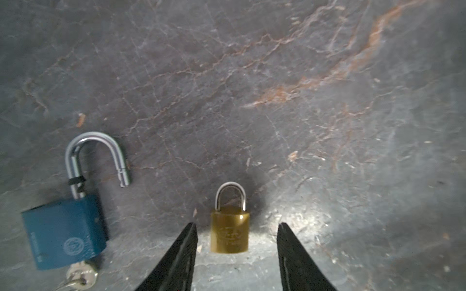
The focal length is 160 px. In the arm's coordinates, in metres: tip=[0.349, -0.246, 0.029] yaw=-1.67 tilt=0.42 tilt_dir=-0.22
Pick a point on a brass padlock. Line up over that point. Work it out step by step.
Brass padlock: pixel (228, 217)
Spot straight below the gripper: (233, 226)
Gap right in the picture ≈ -0.002 m
Gap up in the picture ≈ 0.005 m
Picture right, in the arm's axes = (cos(yaw), sin(yaw)) = (cos(-1.67), sin(-1.67)) = (-0.099, -0.995)
Picture up, in the arm's axes = (-sin(yaw), cos(yaw)) = (0.995, -0.099)
Move = gap right · picture right + gap up · picture up = -0.002 · (-0.099, -0.995) + 0.005 · (0.995, -0.099) = (0.005, 0.001) m
Target = tip + move = (0.349, -0.246) + (0.005, 0.001) = (0.354, -0.245) m
Distance to move = √(0.005² + 0.001²) = 0.005 m
Lined up before moving (within 0.02 m)? 0.005 < 0.02, so yes
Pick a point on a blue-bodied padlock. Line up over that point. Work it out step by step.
Blue-bodied padlock: pixel (63, 224)
Spot straight below the gripper: (233, 226)
Gap right in the picture ≈ -0.100 m
Gap up in the picture ≈ 0.004 m
Picture right, in the arm's axes = (cos(yaw), sin(yaw)) = (cos(-1.67), sin(-1.67)) = (-0.099, -0.995)
Picture up, in the arm's axes = (-sin(yaw), cos(yaw)) = (0.995, -0.099)
Move = gap right · picture right + gap up · picture up = -0.100 · (-0.099, -0.995) + 0.004 · (0.995, -0.099) = (0.014, 0.099) m
Target = tip + move = (0.349, -0.246) + (0.014, 0.099) = (0.363, -0.147) m
Distance to move = √(0.014² + 0.099²) = 0.100 m
Lined up before moving (within 0.02 m)? 0.100 ≥ 0.02, so no
